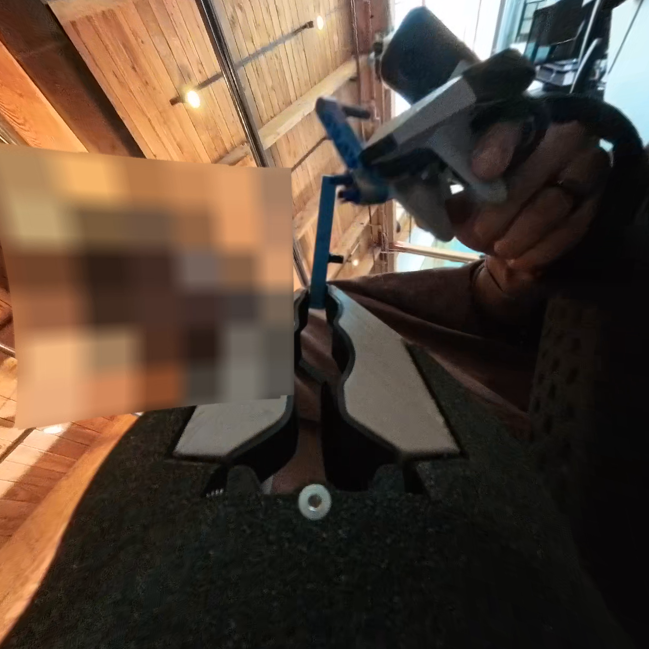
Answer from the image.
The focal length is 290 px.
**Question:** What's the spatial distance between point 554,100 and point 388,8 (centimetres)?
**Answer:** Best guess: 548.6 centimetres.

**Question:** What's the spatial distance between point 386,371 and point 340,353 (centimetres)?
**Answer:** Best guess: 2.4 centimetres.

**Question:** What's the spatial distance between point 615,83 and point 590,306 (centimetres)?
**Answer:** Best guess: 44.6 centimetres.

